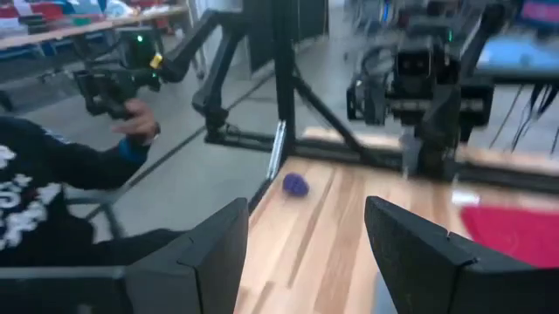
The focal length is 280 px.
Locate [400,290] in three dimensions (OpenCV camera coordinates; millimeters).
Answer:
(35, 39, 82)

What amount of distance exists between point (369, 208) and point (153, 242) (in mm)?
821

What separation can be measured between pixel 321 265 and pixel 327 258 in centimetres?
1.9

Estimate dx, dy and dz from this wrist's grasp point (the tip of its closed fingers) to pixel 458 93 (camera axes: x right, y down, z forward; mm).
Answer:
(209, -99, 238)

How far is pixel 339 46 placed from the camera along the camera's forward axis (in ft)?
16.845

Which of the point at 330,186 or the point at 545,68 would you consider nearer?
the point at 330,186

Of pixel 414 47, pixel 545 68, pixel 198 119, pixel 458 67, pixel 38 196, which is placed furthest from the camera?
pixel 198 119

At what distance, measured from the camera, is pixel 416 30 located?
417 millimetres

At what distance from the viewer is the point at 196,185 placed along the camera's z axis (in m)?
2.081

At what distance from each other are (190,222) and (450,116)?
167.1 cm

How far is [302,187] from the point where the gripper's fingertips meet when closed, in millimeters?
538

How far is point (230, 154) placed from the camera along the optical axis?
2402mm

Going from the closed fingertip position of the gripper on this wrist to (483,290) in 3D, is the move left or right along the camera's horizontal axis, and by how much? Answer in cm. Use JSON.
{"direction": "right", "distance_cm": 2.7}

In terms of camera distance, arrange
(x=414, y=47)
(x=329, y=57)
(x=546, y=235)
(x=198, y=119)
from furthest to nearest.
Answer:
1. (x=329, y=57)
2. (x=198, y=119)
3. (x=546, y=235)
4. (x=414, y=47)

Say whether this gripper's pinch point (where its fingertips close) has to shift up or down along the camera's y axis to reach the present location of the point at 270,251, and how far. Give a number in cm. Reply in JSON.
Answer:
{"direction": "down", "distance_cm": 15.7}

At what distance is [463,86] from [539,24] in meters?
0.655

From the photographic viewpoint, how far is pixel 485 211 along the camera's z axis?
57.0 cm

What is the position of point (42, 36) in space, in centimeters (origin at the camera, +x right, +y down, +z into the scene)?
(-189.5, -97.5, 223.3)

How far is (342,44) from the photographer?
516.4cm

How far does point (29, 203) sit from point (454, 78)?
83.4 cm

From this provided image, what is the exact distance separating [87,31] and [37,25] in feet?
1.144

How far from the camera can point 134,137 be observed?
0.683 meters

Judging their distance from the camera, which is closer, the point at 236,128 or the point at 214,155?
the point at 236,128

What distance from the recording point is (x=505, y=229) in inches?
20.89

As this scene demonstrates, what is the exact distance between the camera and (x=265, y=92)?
3.653 meters

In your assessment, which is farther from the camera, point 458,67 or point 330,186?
point 330,186

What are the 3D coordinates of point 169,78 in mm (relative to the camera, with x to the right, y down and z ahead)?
(-278, -203, 710)
